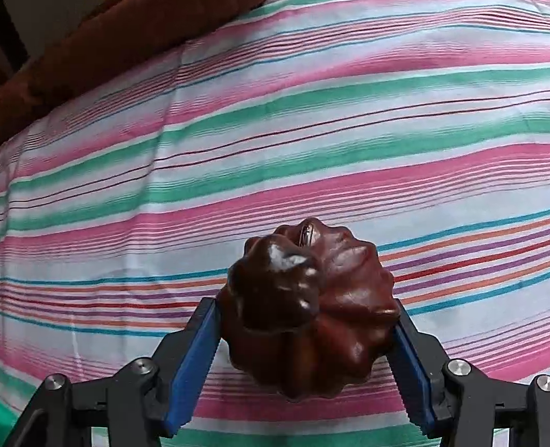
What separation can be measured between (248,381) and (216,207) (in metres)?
0.090

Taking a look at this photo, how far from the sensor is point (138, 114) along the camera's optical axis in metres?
0.231

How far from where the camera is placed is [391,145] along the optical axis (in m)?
0.152

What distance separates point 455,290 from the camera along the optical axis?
0.378 ft

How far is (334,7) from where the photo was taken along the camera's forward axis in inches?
8.66

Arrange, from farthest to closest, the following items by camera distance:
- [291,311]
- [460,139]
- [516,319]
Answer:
[460,139], [516,319], [291,311]

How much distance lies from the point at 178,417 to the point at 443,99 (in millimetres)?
191

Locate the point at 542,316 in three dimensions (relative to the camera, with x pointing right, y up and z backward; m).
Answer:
(0.113, -0.041, -0.096)

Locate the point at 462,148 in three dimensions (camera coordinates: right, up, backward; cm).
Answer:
(9.5, 3.8, -13.9)

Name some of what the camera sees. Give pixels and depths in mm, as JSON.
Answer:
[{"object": "striped bed", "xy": [406, 126], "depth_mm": 154}, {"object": "dark brown ribbed pumpkin-shaped ornament", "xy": [310, 313], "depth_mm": 78}]

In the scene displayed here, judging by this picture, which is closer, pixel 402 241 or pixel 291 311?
pixel 291 311

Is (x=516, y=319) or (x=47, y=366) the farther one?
(x=47, y=366)

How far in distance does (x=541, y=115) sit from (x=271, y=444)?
223mm

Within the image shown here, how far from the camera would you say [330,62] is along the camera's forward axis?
190 millimetres

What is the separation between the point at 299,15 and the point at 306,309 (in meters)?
0.246

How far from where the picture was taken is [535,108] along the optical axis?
132mm

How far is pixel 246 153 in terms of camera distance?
7.03 inches

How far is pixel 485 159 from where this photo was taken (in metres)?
0.133
